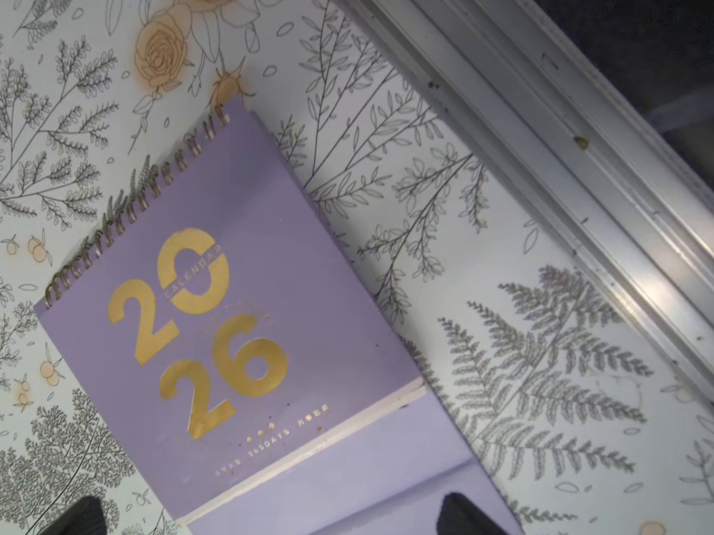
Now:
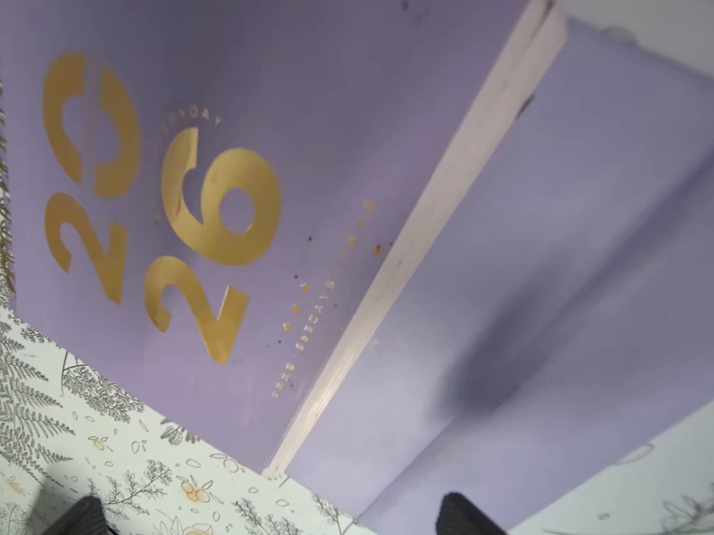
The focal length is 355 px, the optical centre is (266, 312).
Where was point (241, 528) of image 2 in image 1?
out of view
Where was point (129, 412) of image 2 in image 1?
out of view
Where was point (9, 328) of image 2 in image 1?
out of view
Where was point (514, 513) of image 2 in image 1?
out of view
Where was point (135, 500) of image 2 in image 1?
out of view
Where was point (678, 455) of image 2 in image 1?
out of view
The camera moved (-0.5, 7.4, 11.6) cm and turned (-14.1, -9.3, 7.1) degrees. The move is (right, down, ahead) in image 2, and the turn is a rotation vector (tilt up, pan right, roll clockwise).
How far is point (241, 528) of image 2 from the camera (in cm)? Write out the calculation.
In image 1: out of view, so can't triangulate
Estimated depth ≈ 19.0 cm
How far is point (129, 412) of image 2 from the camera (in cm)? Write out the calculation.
In image 1: out of view, so can't triangulate
Estimated depth ≈ 18.3 cm
